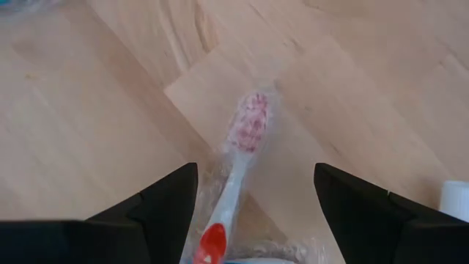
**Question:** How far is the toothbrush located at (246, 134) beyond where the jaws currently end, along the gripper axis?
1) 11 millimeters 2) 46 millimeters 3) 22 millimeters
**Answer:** 1)

